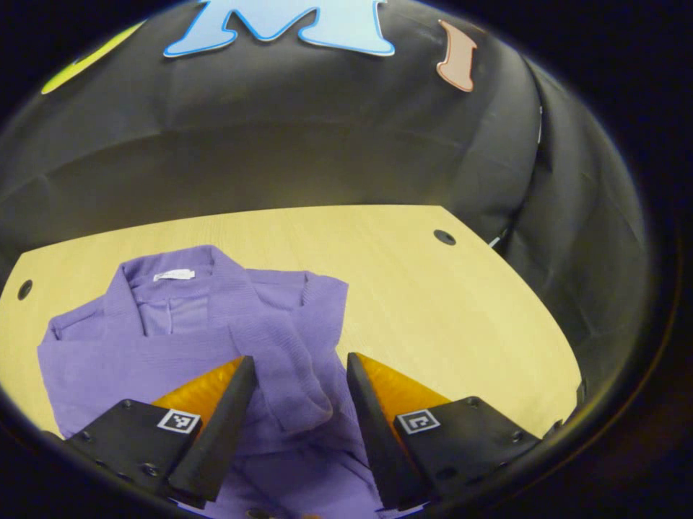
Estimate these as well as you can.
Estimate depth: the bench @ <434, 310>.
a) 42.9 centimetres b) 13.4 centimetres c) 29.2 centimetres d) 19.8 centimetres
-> c
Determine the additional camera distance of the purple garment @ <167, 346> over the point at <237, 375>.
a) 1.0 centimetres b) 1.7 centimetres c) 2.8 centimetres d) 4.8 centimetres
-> d
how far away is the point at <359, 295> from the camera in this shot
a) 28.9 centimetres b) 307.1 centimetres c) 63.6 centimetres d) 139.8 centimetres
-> a
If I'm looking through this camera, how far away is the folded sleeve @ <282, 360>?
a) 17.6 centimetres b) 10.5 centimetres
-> a
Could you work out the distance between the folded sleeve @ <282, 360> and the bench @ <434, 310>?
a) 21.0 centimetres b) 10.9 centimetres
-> a
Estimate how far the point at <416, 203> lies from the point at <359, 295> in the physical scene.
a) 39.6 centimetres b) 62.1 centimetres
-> a
